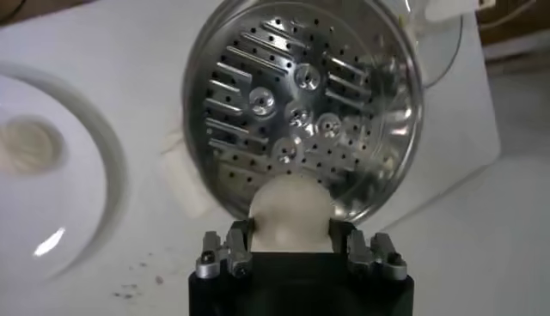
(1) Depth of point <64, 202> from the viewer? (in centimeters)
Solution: About 43 cm.
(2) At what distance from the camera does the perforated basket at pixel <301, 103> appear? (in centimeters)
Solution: 38 cm or so.
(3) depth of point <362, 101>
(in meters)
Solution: It's roughly 0.40 m from the lens.
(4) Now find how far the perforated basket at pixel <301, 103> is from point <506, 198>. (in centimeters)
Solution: They're about 56 cm apart.
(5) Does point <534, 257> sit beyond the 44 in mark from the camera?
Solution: no
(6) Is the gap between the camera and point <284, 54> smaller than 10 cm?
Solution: no
